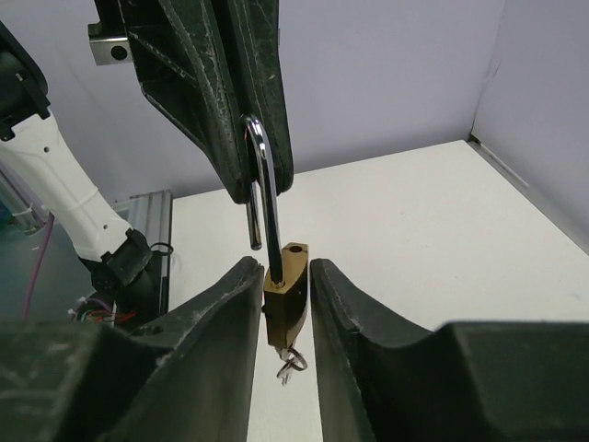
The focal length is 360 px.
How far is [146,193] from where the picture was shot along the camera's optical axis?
818mm

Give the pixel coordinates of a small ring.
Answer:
(290,364)

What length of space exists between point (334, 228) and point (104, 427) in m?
0.665

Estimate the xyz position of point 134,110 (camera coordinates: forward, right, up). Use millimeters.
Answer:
(689, -302, 206)

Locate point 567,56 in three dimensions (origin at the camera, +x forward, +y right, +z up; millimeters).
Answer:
(595, 458, 268)

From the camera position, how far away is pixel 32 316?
60.5 centimetres

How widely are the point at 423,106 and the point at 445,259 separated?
381mm

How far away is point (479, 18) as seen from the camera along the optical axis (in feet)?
2.303

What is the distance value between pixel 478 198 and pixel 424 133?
22.8 centimetres

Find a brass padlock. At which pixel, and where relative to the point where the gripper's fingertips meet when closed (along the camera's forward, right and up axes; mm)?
(287, 299), offset (-26, 1, -9)

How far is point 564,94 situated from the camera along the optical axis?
2.017 ft

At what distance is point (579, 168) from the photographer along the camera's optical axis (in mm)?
619

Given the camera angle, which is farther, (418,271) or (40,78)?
(418,271)

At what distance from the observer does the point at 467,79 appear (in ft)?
2.584

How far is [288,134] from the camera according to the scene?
109mm

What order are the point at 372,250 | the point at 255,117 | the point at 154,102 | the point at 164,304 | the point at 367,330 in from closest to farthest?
the point at 367,330
the point at 255,117
the point at 154,102
the point at 164,304
the point at 372,250

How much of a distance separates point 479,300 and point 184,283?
0.483 metres

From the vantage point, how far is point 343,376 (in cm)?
6.5

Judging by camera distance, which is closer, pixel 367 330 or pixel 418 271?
pixel 367 330
